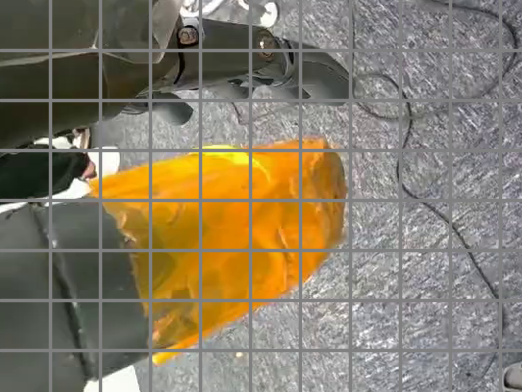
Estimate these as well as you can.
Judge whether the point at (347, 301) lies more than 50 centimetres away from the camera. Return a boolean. true
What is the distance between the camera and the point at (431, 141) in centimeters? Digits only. 60.4
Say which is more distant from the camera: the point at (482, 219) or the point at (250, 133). point at (250, 133)
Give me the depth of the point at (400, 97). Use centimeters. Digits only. 64.0
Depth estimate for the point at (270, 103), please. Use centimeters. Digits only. 84.9
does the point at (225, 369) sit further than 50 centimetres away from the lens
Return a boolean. true
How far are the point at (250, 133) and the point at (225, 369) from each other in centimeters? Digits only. 54.4
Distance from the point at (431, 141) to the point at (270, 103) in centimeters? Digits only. 35.3
